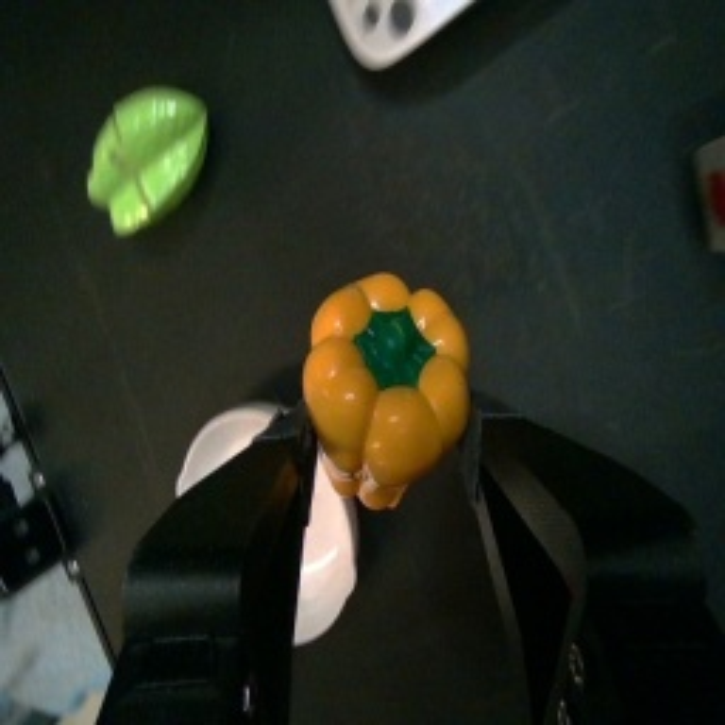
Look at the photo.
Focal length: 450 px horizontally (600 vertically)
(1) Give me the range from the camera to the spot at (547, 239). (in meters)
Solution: 0.240 meters or so.
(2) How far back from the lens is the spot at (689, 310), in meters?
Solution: About 0.225 meters.
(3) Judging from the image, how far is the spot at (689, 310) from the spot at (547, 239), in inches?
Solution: Best guess: 2.9 inches.
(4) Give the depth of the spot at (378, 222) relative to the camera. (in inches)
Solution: I'd estimate 10.4 inches.
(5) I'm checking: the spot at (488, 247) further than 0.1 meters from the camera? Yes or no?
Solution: yes
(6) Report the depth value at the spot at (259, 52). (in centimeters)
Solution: Somewhere near 27.5 centimeters.
